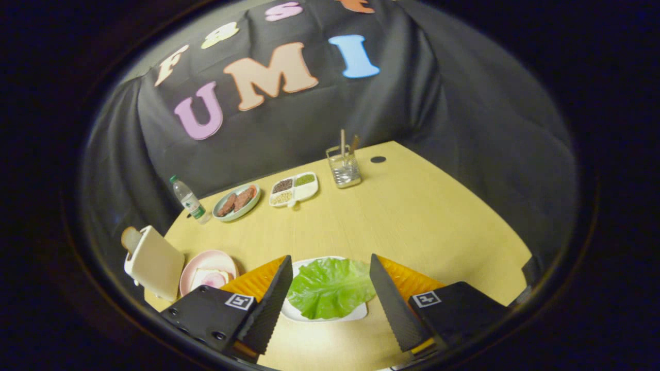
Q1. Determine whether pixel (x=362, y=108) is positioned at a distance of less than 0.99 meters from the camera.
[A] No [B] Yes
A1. B

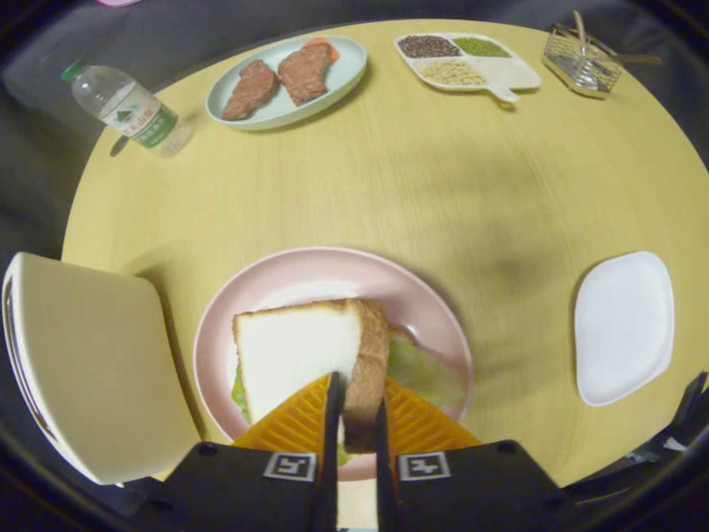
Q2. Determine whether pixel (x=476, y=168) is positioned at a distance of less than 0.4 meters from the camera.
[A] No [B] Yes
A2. B

